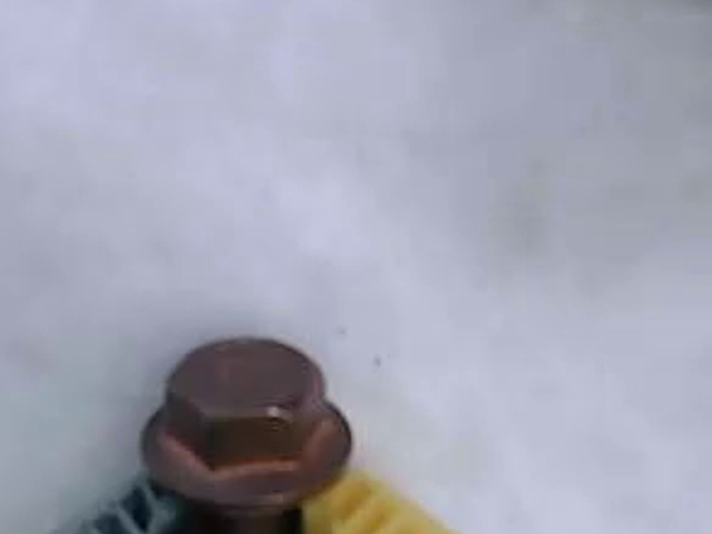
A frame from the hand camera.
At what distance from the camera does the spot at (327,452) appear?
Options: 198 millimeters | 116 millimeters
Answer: 116 millimeters
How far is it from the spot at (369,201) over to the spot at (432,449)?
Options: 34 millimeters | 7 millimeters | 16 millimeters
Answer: 34 millimeters
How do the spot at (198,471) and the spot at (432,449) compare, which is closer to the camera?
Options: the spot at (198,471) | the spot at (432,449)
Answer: the spot at (198,471)
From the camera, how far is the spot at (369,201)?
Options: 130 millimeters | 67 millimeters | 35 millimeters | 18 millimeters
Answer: 130 millimeters
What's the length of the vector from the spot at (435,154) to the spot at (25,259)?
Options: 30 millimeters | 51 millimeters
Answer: 51 millimeters
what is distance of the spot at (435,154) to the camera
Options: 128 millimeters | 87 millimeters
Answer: 128 millimeters
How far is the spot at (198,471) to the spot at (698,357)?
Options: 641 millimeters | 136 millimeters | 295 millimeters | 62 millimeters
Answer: 62 millimeters
